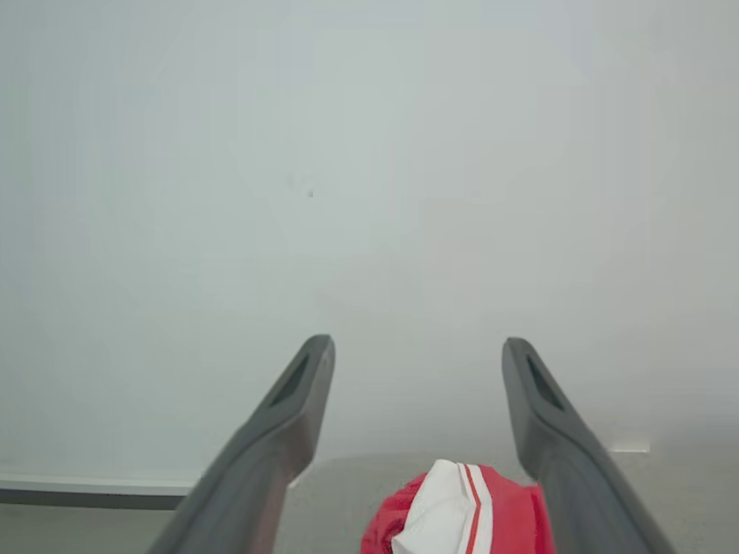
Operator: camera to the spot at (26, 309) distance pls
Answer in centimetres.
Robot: Approximately 69.8 cm
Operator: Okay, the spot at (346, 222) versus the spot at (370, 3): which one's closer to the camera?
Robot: The spot at (370, 3)
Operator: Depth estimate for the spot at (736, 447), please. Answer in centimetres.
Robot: Approximately 64.4 cm
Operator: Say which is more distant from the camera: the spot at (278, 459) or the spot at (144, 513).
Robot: The spot at (144, 513)
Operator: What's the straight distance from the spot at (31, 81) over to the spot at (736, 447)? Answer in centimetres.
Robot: Approximately 118.8 cm
